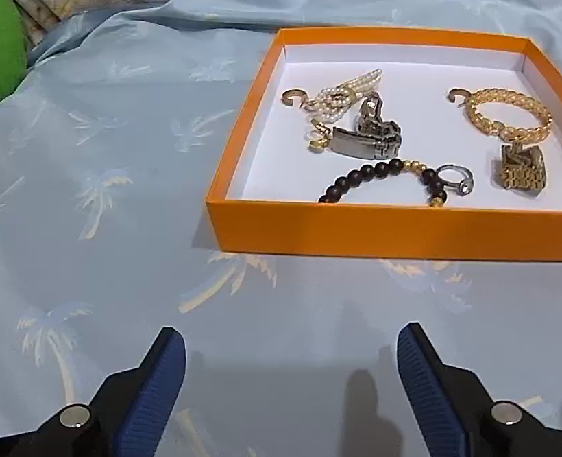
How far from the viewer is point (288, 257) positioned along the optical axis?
0.187 m

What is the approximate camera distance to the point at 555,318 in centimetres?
14.7

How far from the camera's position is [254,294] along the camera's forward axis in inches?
6.87

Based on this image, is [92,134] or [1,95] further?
[1,95]

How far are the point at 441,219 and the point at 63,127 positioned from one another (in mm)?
272

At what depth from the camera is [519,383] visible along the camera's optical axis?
0.427 feet

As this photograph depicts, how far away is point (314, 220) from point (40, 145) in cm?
22.8

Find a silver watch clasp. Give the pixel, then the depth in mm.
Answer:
(368,136), 230 mm

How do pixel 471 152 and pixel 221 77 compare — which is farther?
pixel 221 77

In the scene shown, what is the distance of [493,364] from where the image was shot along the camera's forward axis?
0.453 ft

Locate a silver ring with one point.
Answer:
(457,178)

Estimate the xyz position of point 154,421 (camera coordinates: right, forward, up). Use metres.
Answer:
(-0.030, 0.090, -0.046)

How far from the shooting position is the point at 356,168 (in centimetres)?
22.8

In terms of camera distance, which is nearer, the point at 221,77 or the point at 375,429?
the point at 375,429

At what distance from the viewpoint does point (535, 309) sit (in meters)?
0.151

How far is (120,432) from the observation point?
7.3 cm

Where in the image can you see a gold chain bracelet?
[512, 115]

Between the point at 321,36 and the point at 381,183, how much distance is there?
161 millimetres

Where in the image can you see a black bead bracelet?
(378,180)

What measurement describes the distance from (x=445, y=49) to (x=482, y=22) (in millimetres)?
63

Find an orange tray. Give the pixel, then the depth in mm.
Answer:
[426,232], 165 mm

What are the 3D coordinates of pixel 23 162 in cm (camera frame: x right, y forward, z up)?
(-18.9, 26.7, 4.7)
